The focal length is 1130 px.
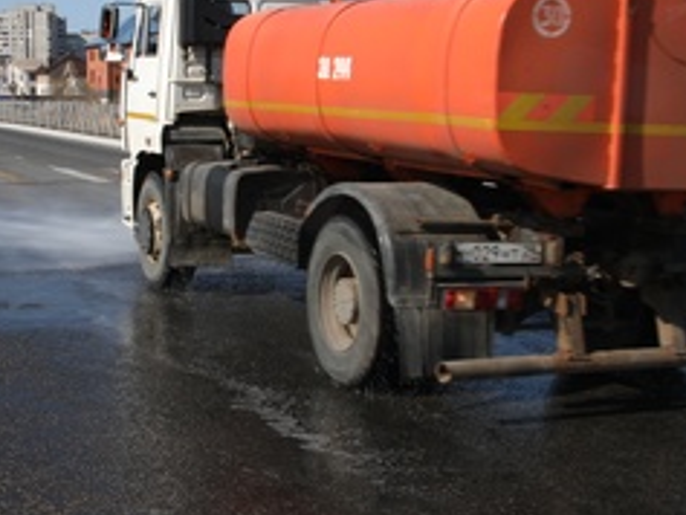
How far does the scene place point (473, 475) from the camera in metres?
5.27

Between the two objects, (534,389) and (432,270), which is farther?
(534,389)

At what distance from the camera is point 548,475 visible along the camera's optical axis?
5.31m

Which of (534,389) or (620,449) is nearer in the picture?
(620,449)

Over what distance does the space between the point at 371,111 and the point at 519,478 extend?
2.37 m

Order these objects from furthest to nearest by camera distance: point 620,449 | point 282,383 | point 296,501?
point 282,383 > point 620,449 > point 296,501

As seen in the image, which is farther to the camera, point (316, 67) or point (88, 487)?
point (316, 67)

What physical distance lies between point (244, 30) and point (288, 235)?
187cm

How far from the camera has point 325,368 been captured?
683cm

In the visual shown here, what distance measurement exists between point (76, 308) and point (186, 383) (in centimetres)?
268

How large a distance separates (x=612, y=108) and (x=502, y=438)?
1.72 metres

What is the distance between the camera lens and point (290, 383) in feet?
22.4

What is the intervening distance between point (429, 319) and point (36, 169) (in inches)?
810

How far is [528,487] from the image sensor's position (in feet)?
16.9

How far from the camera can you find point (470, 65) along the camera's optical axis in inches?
219

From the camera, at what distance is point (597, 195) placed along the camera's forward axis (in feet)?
20.5

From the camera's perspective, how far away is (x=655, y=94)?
5.75 metres

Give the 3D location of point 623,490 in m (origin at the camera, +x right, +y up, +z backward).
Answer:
(1.20, -1.00, -5.16)

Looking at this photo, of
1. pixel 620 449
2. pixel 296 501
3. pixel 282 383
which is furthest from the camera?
pixel 282 383

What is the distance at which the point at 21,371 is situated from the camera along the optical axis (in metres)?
6.89

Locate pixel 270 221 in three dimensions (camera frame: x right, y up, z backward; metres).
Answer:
(-0.52, 0.26, -7.99)

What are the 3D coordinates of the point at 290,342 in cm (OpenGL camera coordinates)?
(-38, -59, -800)

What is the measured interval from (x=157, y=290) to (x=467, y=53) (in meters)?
5.02
